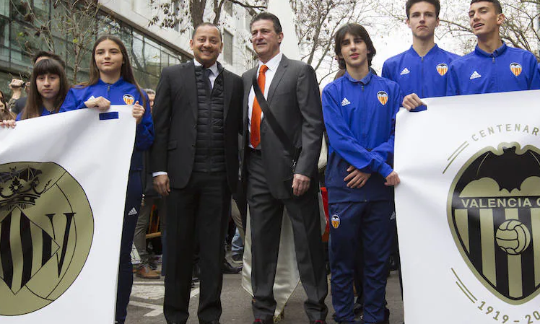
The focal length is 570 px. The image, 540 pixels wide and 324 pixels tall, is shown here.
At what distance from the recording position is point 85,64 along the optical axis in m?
19.6

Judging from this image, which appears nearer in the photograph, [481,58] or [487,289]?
[487,289]

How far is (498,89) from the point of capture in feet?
12.2

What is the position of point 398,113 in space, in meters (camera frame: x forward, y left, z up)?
(3.53, -0.81, 0.30)

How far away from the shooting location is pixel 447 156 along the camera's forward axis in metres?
3.42

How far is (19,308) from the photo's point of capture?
3538 millimetres

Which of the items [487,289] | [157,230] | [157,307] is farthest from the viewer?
[157,230]

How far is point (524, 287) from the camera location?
3.22 meters

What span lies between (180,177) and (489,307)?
216 centimetres

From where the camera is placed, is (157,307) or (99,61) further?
(157,307)

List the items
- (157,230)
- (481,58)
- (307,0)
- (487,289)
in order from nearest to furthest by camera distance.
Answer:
(487,289)
(481,58)
(157,230)
(307,0)

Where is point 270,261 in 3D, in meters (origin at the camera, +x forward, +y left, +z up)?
(4.08, 0.00, -0.72)

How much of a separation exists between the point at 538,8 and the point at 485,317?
874 inches

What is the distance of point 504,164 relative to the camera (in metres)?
3.36

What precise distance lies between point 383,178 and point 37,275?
90.5 inches

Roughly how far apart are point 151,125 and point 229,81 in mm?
665

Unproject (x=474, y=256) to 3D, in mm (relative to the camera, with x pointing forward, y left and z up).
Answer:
(3316, -1221, -564)

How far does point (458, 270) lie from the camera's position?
3293mm

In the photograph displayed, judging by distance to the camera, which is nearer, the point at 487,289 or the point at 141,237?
the point at 487,289

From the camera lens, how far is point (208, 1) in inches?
1137

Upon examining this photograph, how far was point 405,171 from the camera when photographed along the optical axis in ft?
11.4

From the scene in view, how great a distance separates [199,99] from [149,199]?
286 cm

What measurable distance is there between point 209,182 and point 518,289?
212 cm
